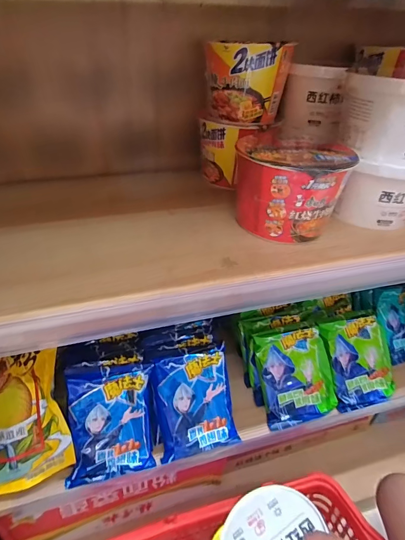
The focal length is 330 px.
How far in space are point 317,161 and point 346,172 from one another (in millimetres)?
35

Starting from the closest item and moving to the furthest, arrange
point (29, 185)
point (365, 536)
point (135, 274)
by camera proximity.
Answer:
point (135, 274) < point (29, 185) < point (365, 536)

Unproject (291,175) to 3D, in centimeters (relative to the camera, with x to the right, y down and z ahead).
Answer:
(9.7, -11.0, 36.5)

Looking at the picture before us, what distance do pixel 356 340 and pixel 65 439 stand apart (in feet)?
1.662

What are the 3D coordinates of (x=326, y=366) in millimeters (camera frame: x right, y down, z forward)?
(206, 155, 616)

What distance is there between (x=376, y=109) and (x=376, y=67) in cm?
20.5

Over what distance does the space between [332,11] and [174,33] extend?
1.017ft

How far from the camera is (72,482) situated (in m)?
0.492

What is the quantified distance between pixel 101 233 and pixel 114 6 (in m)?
0.341

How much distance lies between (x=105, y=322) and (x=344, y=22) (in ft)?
2.215

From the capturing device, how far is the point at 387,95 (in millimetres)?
390

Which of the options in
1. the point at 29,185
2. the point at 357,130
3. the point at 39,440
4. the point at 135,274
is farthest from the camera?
the point at 29,185

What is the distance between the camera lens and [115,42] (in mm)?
453

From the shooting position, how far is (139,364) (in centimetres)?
51.5

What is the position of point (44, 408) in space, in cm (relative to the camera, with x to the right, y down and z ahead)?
(-22.6, 19.0, 47.0)

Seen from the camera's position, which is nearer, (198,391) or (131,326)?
(131,326)

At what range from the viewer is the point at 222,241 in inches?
16.81

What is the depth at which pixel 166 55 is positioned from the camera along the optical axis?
0.488m

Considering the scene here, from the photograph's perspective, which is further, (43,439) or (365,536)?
(365,536)

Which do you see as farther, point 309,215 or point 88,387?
point 88,387

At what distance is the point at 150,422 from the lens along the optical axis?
1.747 ft

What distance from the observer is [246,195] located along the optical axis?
0.415 m

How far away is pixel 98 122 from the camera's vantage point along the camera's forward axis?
0.523 m
